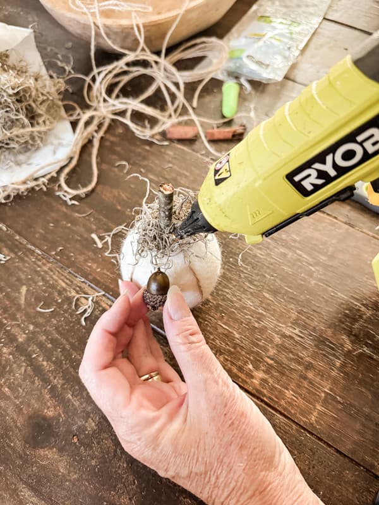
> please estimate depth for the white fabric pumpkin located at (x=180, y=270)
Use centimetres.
40.4 centimetres
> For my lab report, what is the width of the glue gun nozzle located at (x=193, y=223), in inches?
0.5 inches
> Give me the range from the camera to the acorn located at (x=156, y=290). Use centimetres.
38.0 centimetres
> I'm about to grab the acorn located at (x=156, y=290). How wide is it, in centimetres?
1.4 centimetres
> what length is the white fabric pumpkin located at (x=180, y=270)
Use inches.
2.8 inches
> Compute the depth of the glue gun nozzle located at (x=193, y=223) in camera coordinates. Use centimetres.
37.3 centimetres
